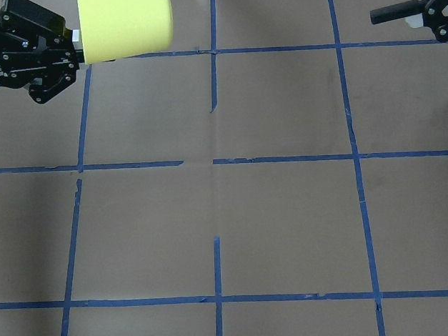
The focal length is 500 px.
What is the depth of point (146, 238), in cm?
83.3
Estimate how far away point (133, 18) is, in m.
0.449
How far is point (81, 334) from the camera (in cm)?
77.3
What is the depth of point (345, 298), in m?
0.774
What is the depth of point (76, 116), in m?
0.941
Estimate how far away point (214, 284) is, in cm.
79.6
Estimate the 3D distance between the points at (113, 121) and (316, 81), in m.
0.387
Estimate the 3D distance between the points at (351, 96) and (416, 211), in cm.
24.1
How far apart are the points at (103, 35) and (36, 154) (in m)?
0.520
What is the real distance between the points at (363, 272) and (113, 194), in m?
0.434
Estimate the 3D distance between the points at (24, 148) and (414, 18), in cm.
72.1
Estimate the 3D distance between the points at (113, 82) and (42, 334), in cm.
47.1
